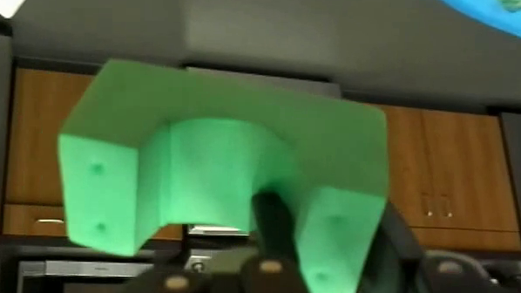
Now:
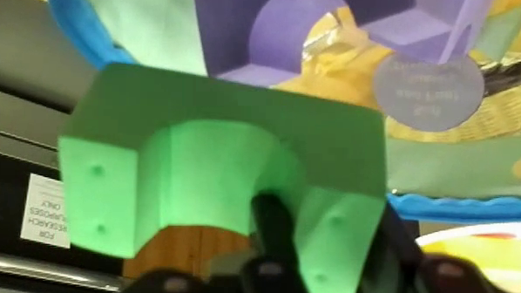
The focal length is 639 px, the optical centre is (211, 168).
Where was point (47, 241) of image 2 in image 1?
hidden
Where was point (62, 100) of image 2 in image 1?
[262, 65]
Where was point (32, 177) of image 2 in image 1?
hidden
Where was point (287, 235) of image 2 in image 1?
on the gripper
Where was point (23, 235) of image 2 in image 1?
hidden
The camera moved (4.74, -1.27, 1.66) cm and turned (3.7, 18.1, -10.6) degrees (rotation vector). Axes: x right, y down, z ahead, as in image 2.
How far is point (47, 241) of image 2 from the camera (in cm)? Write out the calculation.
Match in image 1: hidden, so can't triangulate
Depth by eye ~ 246.1 cm
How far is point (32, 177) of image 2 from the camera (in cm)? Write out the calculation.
Match in image 1: hidden, so can't triangulate
Depth by eye ~ 254.0 cm
